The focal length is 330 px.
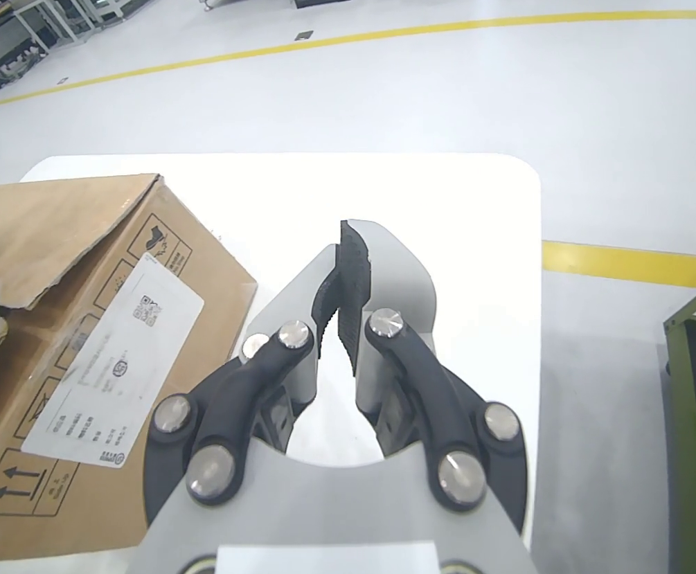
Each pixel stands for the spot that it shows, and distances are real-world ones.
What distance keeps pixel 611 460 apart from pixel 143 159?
1.093 metres

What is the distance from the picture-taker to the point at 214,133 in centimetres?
169.3

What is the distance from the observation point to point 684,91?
3.560 ft

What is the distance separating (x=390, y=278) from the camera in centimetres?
9.9

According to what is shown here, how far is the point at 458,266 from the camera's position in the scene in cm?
31.5

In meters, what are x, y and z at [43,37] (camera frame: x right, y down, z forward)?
(-4.235, -3.420, 3.860)

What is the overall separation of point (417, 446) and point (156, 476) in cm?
5.0

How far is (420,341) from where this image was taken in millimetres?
86

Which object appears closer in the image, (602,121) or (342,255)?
(342,255)

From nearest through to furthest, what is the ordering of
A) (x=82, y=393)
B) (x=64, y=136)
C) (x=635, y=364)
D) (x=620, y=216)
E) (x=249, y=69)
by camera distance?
(x=82, y=393) → (x=635, y=364) → (x=620, y=216) → (x=249, y=69) → (x=64, y=136)

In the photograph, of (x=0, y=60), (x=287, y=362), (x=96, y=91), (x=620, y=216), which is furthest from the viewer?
(x=0, y=60)

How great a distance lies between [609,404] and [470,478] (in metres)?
0.906

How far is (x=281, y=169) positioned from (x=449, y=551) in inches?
17.97

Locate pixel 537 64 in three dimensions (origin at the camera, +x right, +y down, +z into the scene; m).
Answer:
(0.834, -0.977, 1.340)

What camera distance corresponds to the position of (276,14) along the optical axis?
7.601 ft

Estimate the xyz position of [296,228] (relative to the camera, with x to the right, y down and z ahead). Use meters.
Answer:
(-0.066, -0.067, 0.390)

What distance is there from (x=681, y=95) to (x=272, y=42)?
2.266 meters

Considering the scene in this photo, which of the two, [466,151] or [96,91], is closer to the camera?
[466,151]

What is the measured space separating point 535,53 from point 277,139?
4.175 ft

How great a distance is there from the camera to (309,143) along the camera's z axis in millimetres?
1448

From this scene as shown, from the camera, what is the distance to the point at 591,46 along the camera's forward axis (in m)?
1.319

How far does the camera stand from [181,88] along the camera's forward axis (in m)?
2.084

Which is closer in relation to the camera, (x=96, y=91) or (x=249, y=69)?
(x=249, y=69)
